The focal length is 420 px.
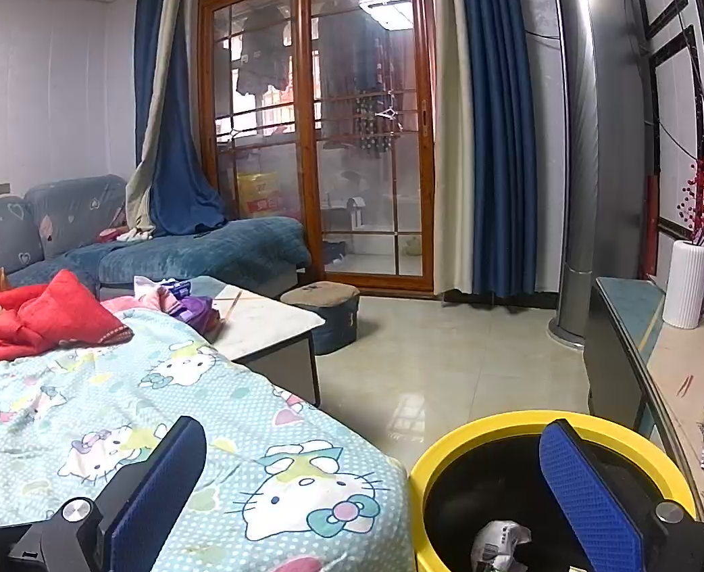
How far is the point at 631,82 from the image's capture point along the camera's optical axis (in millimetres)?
1310

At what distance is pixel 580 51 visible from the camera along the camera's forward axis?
4.423ft

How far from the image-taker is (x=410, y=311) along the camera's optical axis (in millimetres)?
2199

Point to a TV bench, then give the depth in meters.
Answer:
(681,365), 0.595 meters

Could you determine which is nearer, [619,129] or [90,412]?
[90,412]

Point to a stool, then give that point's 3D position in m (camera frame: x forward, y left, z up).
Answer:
(330, 303), at (1.710, 0.091, -0.071)

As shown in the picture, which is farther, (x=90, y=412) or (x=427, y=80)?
(x=427, y=80)

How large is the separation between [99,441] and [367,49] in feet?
8.402

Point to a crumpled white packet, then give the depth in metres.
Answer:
[502, 547], 0.381 metres

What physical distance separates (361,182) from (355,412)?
1617 millimetres

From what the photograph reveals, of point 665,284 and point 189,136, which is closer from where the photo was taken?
point 665,284

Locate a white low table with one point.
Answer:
[269,316]

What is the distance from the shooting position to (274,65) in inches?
98.92

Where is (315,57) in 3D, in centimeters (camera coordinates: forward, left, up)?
(240.6, 25.4, 149.2)

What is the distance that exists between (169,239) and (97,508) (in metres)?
2.322

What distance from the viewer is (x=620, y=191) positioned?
1444 mm

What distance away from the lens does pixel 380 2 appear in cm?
214.2

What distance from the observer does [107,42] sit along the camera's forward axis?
275.3cm

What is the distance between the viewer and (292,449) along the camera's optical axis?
31.9 cm

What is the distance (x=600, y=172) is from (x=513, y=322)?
0.867m

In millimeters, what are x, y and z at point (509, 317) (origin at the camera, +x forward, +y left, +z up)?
(2025, -807, -157)

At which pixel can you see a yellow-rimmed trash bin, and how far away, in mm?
(444, 460), 376 mm
